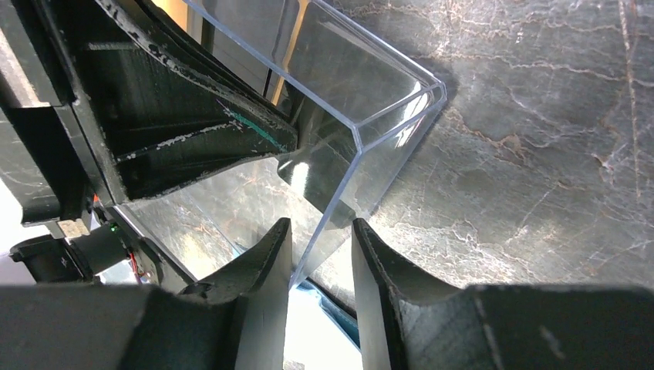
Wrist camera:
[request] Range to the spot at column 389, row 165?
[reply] ~0.145m
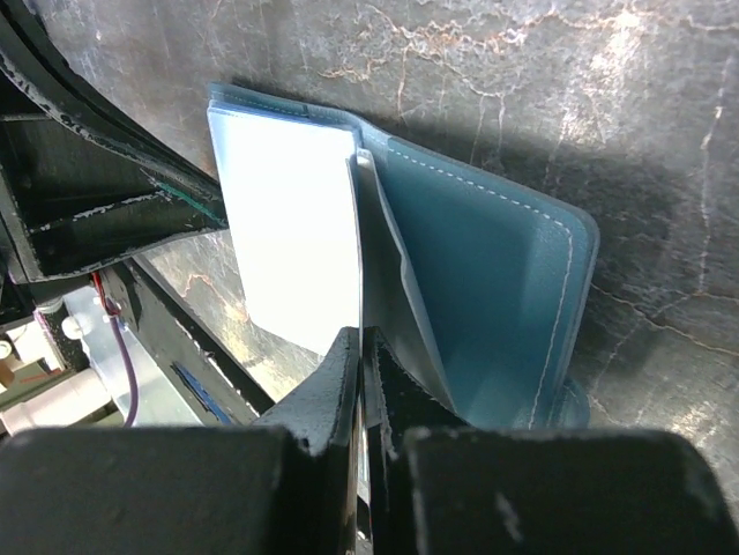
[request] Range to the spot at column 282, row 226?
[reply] ~0.188m
